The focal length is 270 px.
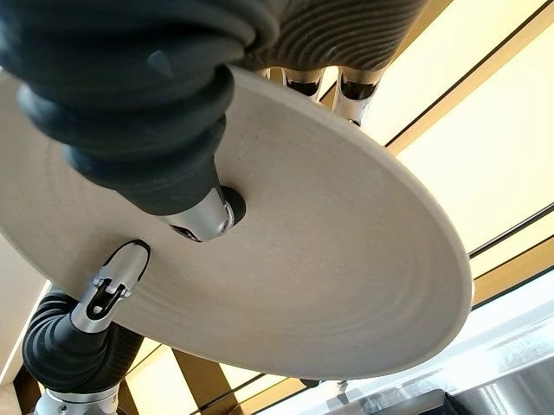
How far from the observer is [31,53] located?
0.04 m

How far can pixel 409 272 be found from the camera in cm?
13.2

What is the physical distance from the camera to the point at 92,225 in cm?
16.6

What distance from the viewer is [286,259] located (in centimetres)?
16.4

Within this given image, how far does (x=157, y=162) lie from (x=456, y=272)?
120 millimetres

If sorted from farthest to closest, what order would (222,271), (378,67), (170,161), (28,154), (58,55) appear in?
(222,271) > (28,154) > (378,67) > (170,161) > (58,55)

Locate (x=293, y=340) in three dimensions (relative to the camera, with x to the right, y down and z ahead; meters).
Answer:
(0.022, 0.090, 0.206)

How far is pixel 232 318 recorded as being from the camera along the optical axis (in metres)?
0.22

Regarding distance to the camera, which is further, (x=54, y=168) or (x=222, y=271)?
(x=222, y=271)

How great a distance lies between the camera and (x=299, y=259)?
0.16m

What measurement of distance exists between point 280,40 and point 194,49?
3.6 cm

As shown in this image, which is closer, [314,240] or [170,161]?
[170,161]

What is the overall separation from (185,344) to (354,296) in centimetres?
14.7

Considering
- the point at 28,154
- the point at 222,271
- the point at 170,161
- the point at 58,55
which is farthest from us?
the point at 222,271

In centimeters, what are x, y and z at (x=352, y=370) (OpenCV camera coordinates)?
(6.0, 10.1, 18.4)

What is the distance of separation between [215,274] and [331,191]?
0.11m

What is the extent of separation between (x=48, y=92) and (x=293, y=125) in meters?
0.07

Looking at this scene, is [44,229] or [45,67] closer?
[45,67]

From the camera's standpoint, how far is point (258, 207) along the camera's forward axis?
141 millimetres

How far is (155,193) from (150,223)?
103 millimetres

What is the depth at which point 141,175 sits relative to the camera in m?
0.06

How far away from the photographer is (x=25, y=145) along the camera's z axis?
124 mm

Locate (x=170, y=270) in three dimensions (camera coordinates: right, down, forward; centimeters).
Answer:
(-6.9, 3.6, 20.0)
